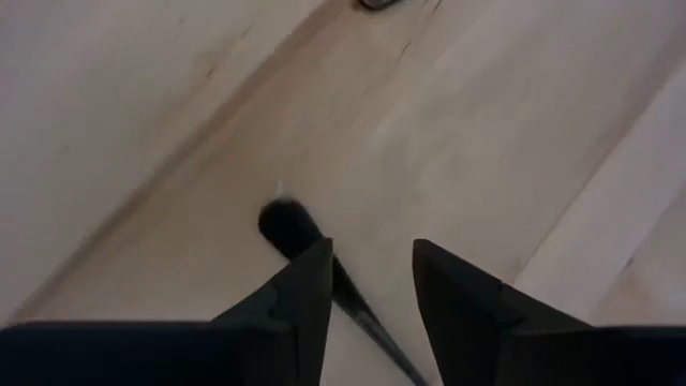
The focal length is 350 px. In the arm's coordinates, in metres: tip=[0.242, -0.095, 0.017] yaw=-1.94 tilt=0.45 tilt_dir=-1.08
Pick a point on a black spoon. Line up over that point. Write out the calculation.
Black spoon: pixel (289, 229)
Spot straight below the gripper: (356, 247)
Error right in the image ≈ -0.024 m
Error up in the image ≈ 0.008 m
Image right, in the arm's axes = (cos(yaw), sin(yaw)) = (cos(-1.94), sin(-1.94)) = (-0.361, -0.933)
Image up, in the arm's axes = (-sin(yaw), cos(yaw)) = (0.933, -0.361)
Move = error right × image right + error up × image up = -0.024 × (-0.361, -0.933) + 0.008 × (0.933, -0.361) = (0.016, 0.020) m
Goal = tip + move = (0.242, -0.095) + (0.016, 0.020) = (0.258, -0.075) m
Distance to move = √(0.016² + 0.020²) = 0.026 m
Lined up before moving (within 0.02 m)? 0.026 ≥ 0.02, so no
